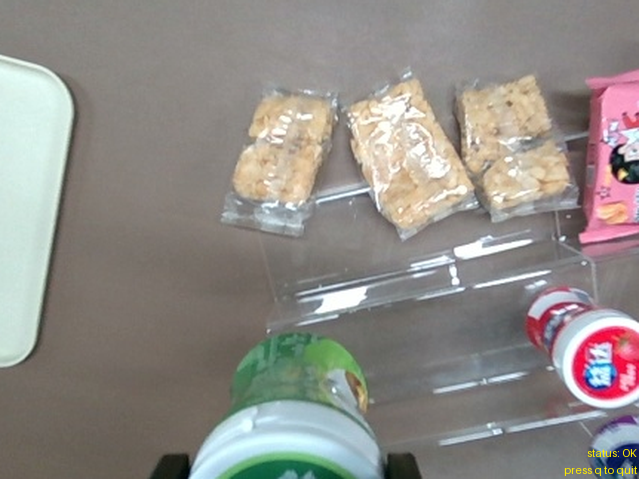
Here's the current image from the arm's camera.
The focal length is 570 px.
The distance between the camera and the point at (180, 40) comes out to 47.8 cm.
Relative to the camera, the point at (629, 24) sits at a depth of 45.3 cm.
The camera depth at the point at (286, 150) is 44.8 cm.
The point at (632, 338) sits 31.4 cm from the camera.
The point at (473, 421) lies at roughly 50.1 cm from the camera.
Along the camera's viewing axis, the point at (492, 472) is 50.6 cm out.
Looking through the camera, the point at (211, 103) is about 48.2 cm away.
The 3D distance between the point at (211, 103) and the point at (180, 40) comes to 5.5 cm.
